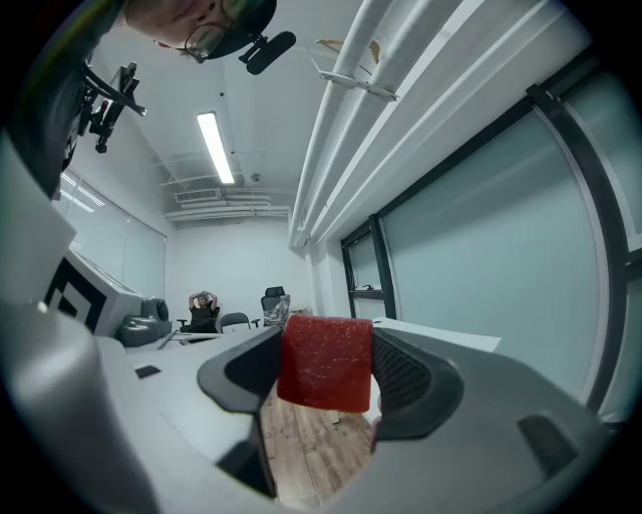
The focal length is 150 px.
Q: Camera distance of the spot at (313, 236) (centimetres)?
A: About 291.4 centimetres.
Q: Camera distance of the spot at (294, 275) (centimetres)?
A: About 329.4 centimetres.
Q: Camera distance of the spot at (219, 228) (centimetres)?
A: About 309.0 centimetres.
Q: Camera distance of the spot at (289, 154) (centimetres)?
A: About 230.7 centimetres.
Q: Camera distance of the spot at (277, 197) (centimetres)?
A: About 319.6 centimetres.
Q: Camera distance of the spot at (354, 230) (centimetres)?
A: About 213.9 centimetres.
